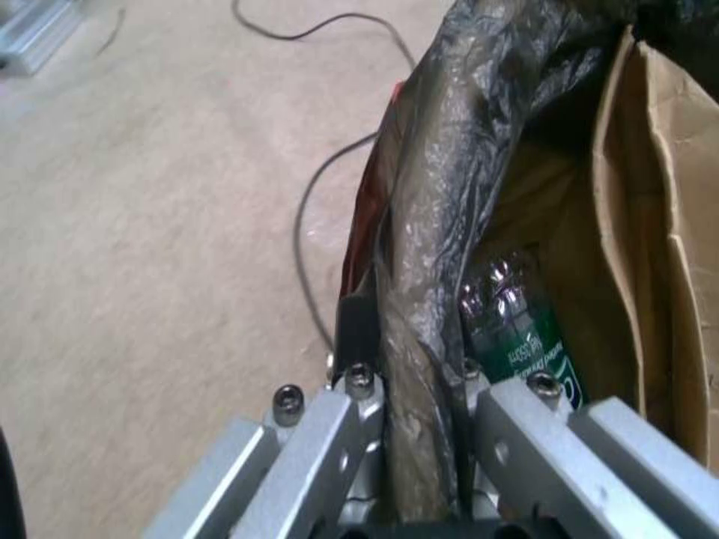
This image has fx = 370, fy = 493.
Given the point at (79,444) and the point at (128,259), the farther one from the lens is the point at (128,259).
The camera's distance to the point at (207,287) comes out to 57.8cm.
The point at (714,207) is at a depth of 13.9cm.
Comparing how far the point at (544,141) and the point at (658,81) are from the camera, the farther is the point at (544,141).
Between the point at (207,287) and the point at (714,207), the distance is 57.8cm.
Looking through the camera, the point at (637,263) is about 15.5cm away.
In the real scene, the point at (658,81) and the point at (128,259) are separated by 69.2cm, point to point.
